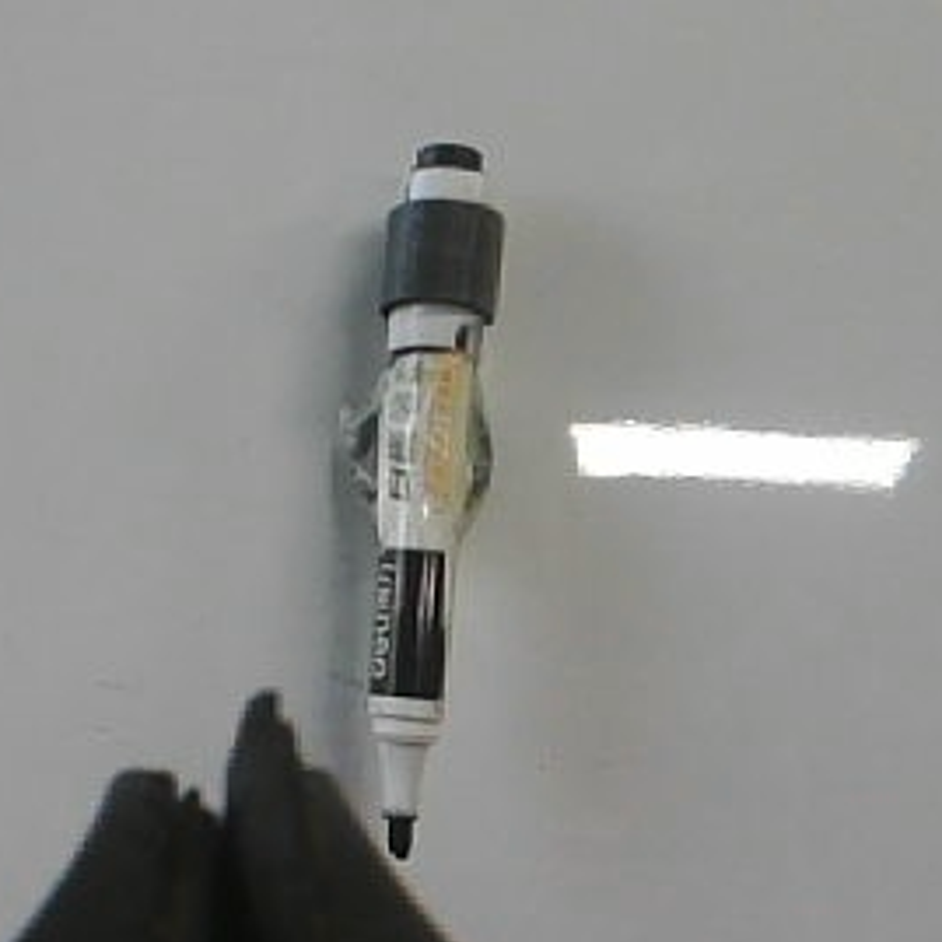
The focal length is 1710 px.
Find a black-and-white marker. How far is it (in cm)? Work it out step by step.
Pixel: (442, 253)
Edges: (408, 853), (449, 143)
Size in pixels = √((449 - 408)² + (853 - 143)²) = 711 px
Real size ≈ 14.0 cm
Distance = focal length × real size / size in pixels = 1710 × 14.0 / 711 = 33.7 cm
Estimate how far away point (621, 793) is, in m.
0.350
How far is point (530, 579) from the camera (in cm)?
35.4
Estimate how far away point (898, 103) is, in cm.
36.6
